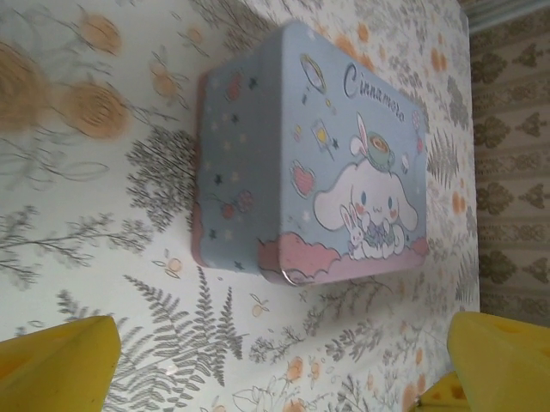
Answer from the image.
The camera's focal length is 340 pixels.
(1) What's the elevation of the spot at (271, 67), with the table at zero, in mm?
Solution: 67 mm
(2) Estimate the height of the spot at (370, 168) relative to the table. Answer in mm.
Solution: 75 mm
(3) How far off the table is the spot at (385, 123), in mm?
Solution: 76 mm
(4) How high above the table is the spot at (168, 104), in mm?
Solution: 0 mm
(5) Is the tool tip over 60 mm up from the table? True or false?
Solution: true
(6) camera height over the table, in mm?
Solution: 175 mm
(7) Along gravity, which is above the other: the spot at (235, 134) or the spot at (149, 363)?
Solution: the spot at (235, 134)
